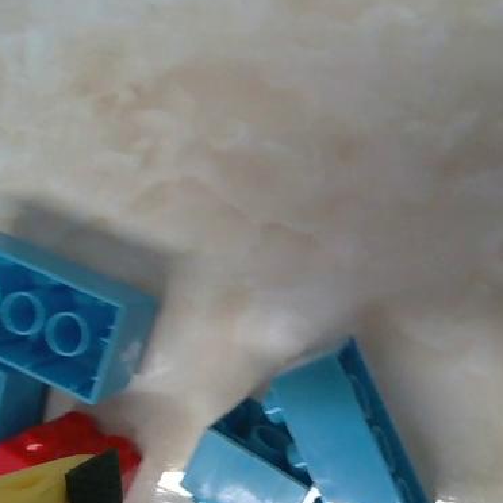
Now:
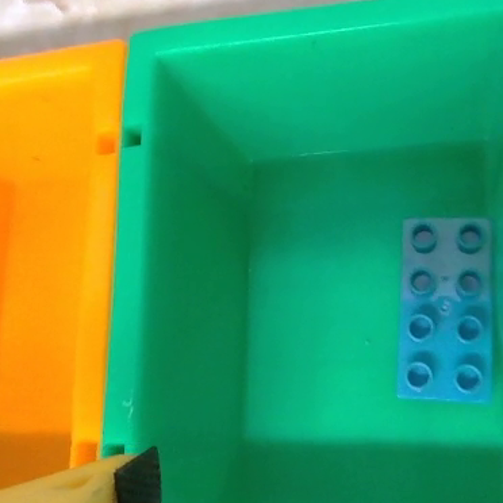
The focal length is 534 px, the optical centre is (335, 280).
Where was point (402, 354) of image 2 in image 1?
out of view
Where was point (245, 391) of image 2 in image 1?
out of view
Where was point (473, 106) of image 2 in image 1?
out of view
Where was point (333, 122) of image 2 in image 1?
out of view
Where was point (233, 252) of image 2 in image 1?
out of view
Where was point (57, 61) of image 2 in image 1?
out of view
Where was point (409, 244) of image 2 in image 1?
out of view
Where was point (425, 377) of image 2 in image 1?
out of view
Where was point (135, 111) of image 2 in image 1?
out of view
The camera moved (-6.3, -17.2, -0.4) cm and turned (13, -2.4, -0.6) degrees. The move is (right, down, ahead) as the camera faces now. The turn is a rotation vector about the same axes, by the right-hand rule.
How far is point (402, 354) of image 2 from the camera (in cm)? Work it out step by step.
Match in image 1: out of view, so can't triangulate
Depth by eye ≈ 18.3 cm
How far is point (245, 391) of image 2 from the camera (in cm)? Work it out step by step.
Match in image 1: out of view, so can't triangulate
Depth by eye ≈ 21.0 cm
